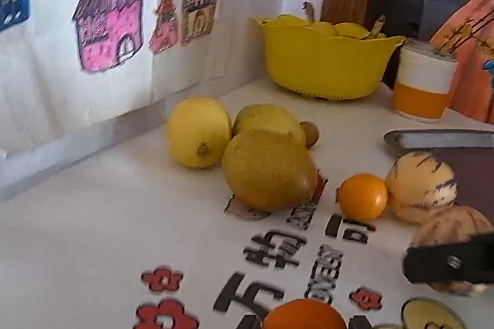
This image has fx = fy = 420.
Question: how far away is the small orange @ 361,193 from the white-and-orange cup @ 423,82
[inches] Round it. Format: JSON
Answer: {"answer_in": 13}

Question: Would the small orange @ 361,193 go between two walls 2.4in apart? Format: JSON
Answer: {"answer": true}

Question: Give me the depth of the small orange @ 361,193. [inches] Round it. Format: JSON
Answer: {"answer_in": 11}

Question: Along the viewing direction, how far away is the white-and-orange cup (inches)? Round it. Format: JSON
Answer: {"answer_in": 20}

